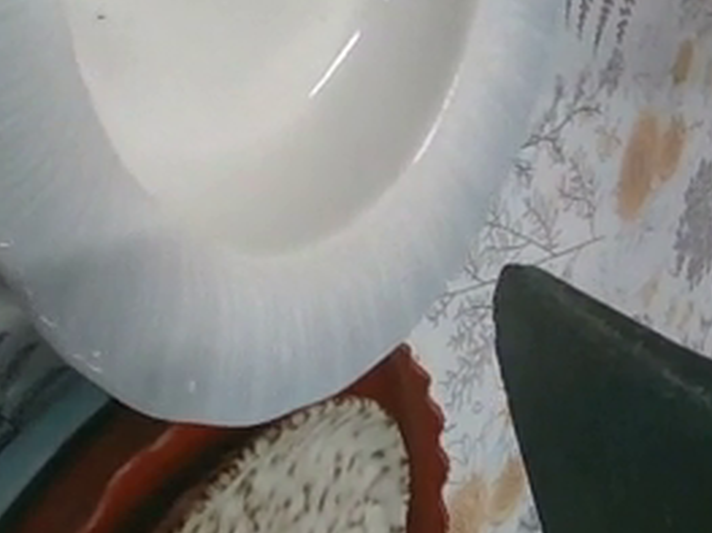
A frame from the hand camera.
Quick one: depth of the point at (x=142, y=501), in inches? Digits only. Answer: 7.8
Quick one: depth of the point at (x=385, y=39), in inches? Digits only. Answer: 9.1
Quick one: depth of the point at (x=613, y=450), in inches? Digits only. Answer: 4.4
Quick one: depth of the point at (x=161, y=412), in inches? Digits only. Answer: 6.5
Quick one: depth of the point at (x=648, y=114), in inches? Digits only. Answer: 17.7
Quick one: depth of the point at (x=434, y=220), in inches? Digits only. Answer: 9.2
